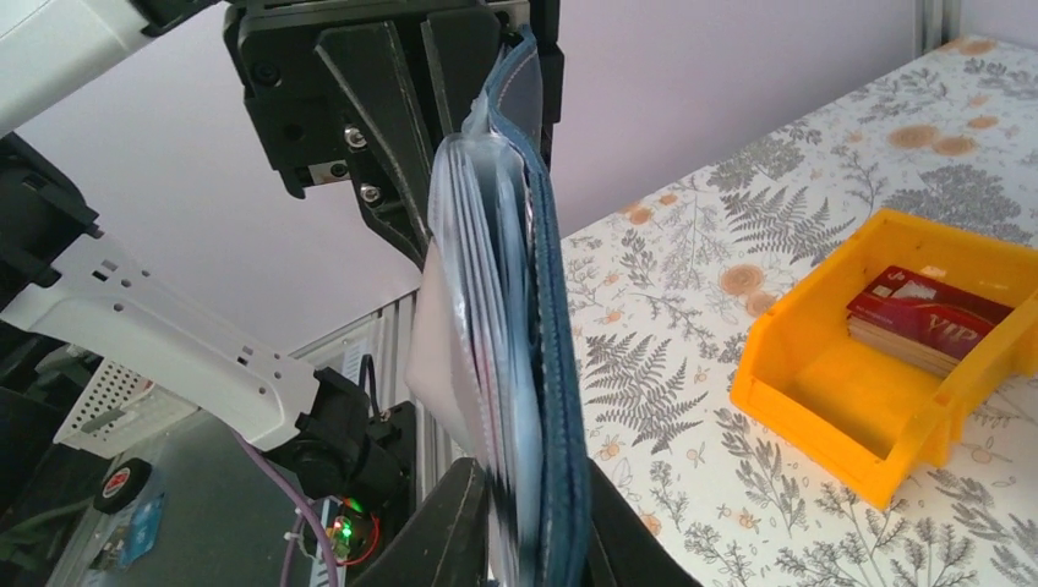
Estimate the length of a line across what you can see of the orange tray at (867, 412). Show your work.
Real size ~ 18.3 cm
Opposite edges: (798, 446), (999, 241)
Size in the image = sqrt((999 - 798)**2 + (446 - 241)**2) = 287 px
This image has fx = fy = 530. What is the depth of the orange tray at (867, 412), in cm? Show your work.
Depth = focal length * real size / size in the image = 530 * 18.3 / 287 = 33.8 cm
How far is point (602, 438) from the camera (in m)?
0.46
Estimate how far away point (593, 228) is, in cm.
68.0
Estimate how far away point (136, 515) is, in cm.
69.8
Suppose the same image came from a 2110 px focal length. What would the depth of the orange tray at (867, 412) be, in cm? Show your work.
Depth = focal length * real size / size in the image = 2110 * 18.3 / 287 = 134.5 cm
